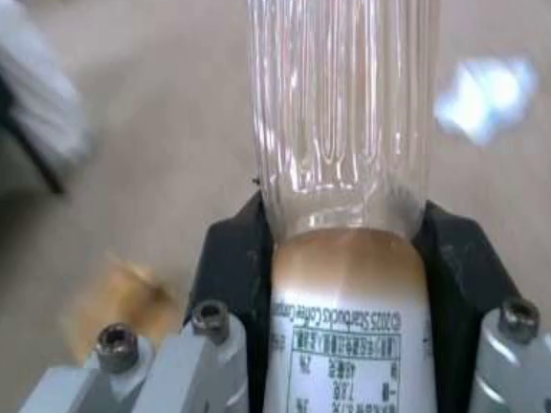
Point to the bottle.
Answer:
[341, 118]

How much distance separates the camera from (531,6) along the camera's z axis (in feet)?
2.659

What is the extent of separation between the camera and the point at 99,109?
4.714ft

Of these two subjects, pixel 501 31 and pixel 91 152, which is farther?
pixel 91 152

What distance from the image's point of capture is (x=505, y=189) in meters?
0.608

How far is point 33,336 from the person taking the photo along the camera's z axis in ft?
2.912

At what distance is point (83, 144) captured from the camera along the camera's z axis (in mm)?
1206

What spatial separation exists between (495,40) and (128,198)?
77.1 cm

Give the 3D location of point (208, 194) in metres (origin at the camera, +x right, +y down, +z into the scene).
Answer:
(-0.128, -0.018, 0.909)

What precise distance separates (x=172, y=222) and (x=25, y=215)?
0.548m

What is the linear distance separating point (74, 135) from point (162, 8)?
2.364ft

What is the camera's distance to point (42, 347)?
856mm

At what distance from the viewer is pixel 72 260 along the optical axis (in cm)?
99.2

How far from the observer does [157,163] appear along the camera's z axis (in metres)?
1.078

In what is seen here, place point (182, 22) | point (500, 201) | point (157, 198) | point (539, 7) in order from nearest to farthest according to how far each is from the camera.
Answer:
point (500, 201), point (539, 7), point (157, 198), point (182, 22)

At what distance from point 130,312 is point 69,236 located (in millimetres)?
419

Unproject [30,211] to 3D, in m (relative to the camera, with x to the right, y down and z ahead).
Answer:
(-0.631, 0.010, 1.227)

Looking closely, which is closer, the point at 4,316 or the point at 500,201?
the point at 500,201
